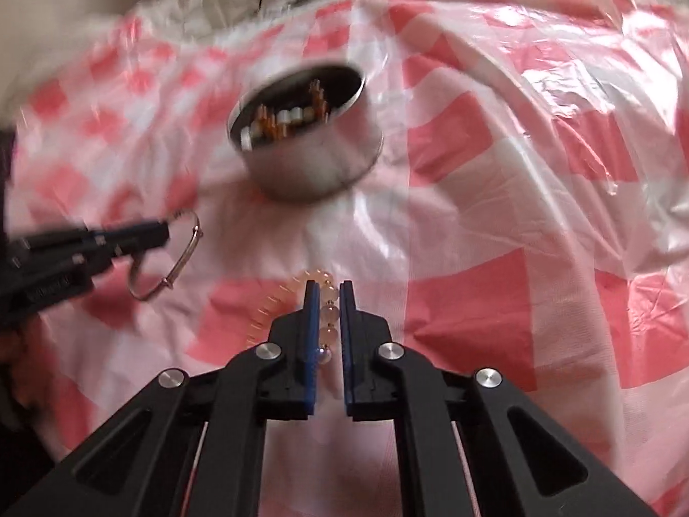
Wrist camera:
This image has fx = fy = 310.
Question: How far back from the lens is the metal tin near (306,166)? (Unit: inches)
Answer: 7.0

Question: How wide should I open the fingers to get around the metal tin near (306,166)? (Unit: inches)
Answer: 3.3

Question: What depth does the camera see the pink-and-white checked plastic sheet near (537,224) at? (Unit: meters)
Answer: 0.098

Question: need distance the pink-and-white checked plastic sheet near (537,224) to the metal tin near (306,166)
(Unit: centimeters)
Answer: 12.5

